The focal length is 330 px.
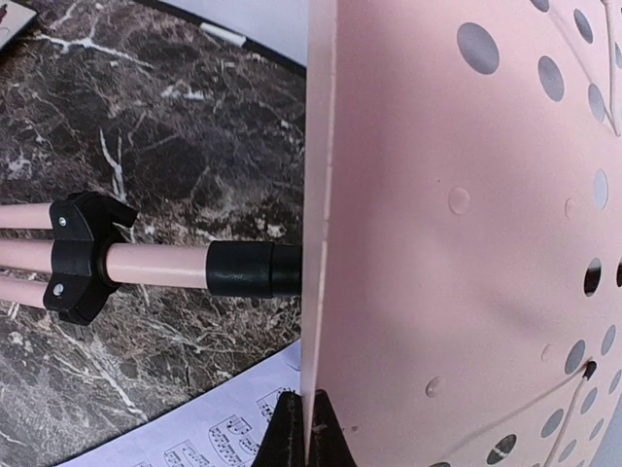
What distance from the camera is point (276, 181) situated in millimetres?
303

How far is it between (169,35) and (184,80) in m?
0.07

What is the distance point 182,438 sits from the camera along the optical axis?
0.736 ft

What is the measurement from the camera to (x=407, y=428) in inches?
4.44

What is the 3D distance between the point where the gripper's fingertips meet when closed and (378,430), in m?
0.04

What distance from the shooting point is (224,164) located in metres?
0.29

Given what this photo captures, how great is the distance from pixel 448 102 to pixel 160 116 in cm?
26.8

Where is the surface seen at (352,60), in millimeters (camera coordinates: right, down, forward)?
(17, -59, 103)

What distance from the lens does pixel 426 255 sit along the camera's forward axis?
10.7 cm

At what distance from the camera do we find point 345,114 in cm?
10.1

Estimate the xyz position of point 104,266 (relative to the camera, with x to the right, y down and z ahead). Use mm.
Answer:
(-88, 14, 130)

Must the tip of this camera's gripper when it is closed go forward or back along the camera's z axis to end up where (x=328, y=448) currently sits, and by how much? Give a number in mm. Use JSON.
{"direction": "back", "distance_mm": 31}

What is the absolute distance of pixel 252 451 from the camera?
0.774ft

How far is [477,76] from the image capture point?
0.11m

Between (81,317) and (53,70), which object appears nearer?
(81,317)

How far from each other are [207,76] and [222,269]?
0.26 metres

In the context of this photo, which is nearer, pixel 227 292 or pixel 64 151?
pixel 227 292

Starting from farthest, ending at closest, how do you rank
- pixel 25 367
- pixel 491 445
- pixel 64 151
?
pixel 64 151 → pixel 25 367 → pixel 491 445

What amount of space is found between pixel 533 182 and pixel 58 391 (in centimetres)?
35.0

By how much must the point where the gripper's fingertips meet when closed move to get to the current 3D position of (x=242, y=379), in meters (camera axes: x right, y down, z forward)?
(-0.049, 0.067, 0.159)

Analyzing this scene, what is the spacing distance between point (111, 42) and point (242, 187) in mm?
237

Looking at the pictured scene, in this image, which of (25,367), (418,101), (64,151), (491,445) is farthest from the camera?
(64,151)

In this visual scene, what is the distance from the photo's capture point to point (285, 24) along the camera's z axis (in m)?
0.32

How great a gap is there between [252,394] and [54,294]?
18.1 centimetres

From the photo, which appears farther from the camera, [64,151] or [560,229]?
[64,151]

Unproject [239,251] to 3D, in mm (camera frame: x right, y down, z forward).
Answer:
(-25, 7, 130)

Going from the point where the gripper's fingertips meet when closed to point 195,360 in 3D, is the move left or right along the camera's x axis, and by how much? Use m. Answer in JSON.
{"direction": "left", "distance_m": 0.087}
